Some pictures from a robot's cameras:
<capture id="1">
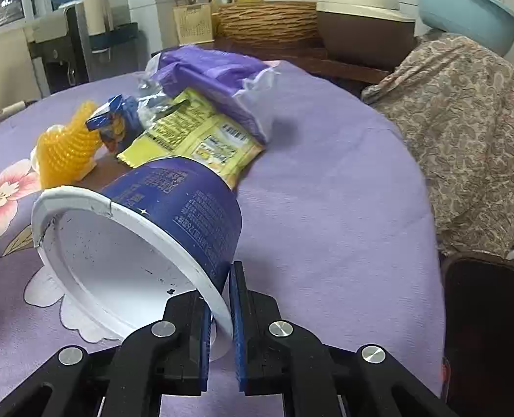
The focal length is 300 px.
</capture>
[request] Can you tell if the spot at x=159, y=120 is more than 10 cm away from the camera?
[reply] Yes.
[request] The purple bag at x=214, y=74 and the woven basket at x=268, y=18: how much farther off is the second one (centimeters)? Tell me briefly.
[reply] It's 44.7 cm deeper.
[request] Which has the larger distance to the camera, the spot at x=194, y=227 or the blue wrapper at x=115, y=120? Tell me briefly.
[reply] That would be the blue wrapper at x=115, y=120.
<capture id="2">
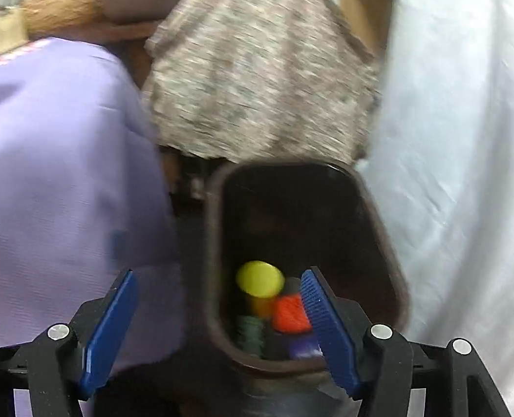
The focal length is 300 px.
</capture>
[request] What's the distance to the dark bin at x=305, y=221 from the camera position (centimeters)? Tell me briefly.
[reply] 50.4 cm.
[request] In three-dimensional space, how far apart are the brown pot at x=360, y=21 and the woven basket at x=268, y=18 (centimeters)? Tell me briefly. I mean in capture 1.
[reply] Estimated: 27.4 cm.
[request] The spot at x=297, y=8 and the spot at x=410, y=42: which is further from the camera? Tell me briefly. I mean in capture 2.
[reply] It would be the spot at x=297, y=8.
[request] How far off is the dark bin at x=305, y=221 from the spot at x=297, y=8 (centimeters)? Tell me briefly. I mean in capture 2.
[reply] They're about 46.8 cm apart.
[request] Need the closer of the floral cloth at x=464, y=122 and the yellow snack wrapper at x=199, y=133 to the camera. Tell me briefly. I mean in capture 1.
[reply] That would be the yellow snack wrapper.
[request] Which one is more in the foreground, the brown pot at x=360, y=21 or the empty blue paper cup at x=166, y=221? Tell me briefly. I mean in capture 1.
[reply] The empty blue paper cup sits closer.
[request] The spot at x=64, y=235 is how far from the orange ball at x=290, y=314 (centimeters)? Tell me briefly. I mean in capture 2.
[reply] Around 46.4 cm.
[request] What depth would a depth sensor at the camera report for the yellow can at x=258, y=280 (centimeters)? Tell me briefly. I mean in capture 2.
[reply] 51.1 cm from the camera.
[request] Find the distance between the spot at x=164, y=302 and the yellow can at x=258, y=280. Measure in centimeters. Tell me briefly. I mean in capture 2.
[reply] ~17.2 cm
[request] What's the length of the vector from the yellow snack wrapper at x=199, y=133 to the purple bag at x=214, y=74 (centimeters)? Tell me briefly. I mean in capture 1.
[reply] About 6.0 cm apart.
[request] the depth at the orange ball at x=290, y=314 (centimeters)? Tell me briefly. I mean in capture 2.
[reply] About 53.4 cm.
